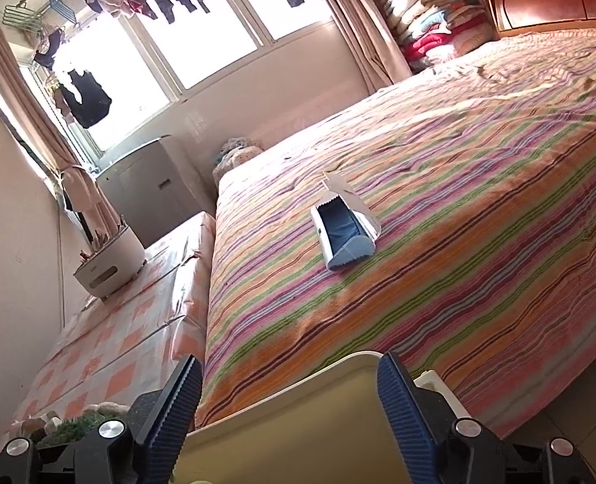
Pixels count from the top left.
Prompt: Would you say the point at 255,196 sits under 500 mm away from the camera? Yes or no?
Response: no

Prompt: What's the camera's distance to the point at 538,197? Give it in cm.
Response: 30.6 cm

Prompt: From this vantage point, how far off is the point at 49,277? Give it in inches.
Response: 45.9 in

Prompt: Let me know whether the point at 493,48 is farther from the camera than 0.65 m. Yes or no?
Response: yes

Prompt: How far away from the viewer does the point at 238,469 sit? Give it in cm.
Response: 23.4 cm

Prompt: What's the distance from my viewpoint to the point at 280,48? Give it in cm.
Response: 245.7 cm

